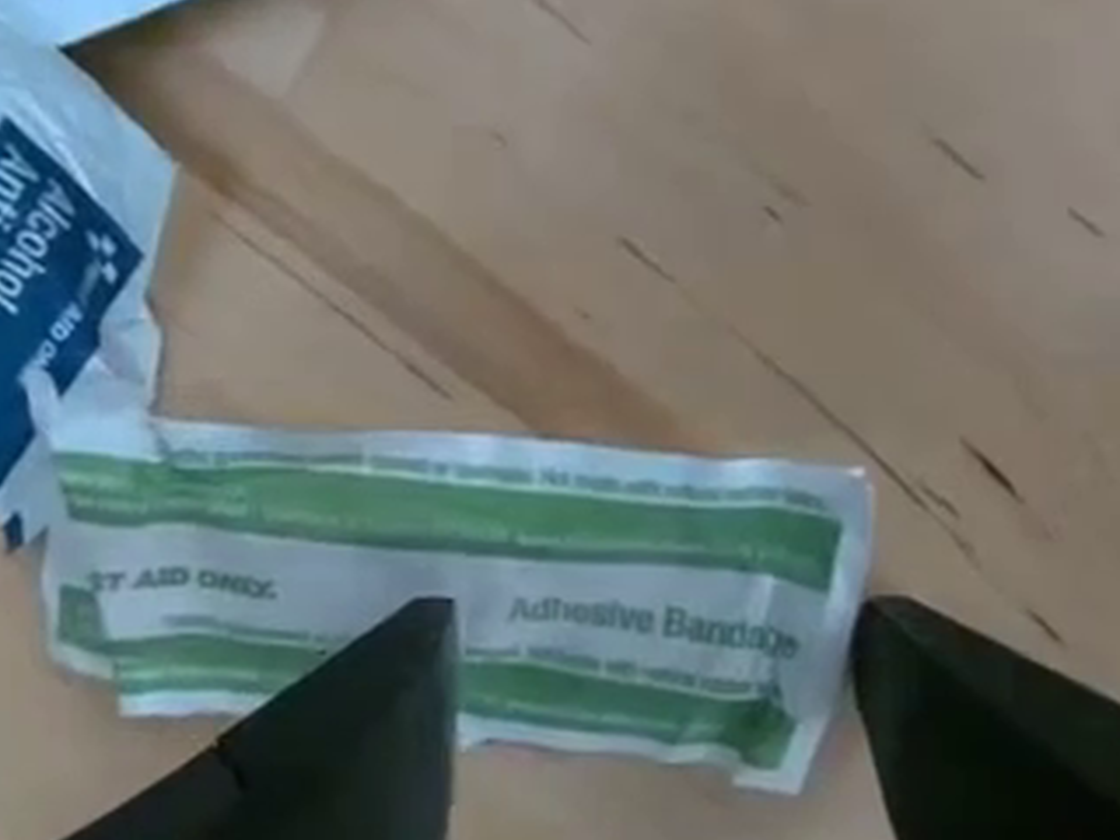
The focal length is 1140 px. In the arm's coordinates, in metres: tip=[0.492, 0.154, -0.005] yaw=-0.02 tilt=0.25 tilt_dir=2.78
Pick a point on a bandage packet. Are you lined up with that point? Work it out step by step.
Bandage packet: pixel (558, 558)
Going straight down, the gripper lands at: (677, 636)
Gap right in the image ≈ -0.012 m
Gap up in the image ≈ 0.008 m
Image right, in the arm's axes = (cos(yaw), sin(yaw)) = (cos(-0.02), sin(-0.02)) = (1.000, -0.020)
Image up, in the arm's axes = (-sin(yaw), cos(yaw)) = (0.020, 1.000)
Move = gap right × image right + gap up × image up = -0.012 × (1.000, -0.020) + 0.008 × (0.020, 1.000) = (-0.012, 0.008) m
Target = tip + move = (0.492, 0.154) + (-0.012, 0.008) = (0.480, 0.162) m
Distance to move = √((-0.012)² + 0.008²) = 0.014 m
Lined up (within 0.02 m)? 0.014 < 0.02, so yes
